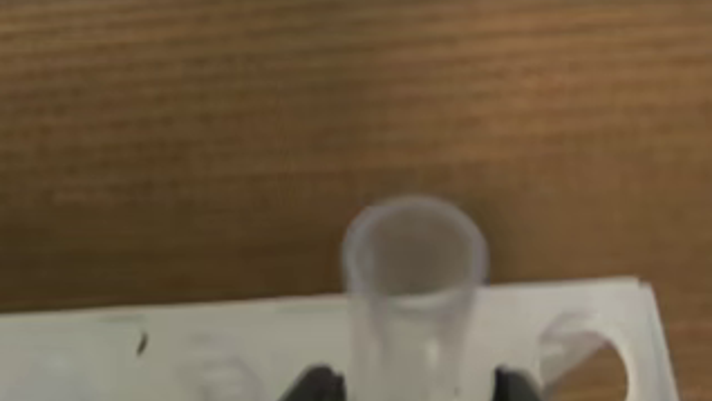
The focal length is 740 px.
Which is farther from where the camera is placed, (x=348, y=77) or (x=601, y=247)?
(x=348, y=77)

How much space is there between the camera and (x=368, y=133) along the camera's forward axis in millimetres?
245

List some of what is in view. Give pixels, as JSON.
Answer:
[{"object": "clear test tube", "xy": [415, 281]}]

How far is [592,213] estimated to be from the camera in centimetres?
23.5

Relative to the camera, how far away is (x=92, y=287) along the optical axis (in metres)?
0.219

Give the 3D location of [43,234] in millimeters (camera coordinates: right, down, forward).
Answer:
(-92, 10, 226)

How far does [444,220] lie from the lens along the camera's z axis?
0.738 ft

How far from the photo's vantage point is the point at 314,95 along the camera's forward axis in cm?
25.1

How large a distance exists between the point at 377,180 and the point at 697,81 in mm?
127

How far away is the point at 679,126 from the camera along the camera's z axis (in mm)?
252

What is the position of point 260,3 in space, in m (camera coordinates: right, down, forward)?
(-0.034, -0.071, 0.267)

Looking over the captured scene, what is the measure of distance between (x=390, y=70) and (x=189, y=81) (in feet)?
0.225

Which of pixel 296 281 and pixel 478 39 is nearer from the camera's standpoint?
pixel 296 281

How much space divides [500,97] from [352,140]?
55 mm

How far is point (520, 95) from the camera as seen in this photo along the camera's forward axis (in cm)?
25.5

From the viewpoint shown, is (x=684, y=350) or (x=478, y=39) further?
(x=478, y=39)

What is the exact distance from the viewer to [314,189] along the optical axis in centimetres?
23.5

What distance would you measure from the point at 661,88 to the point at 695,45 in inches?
1.06
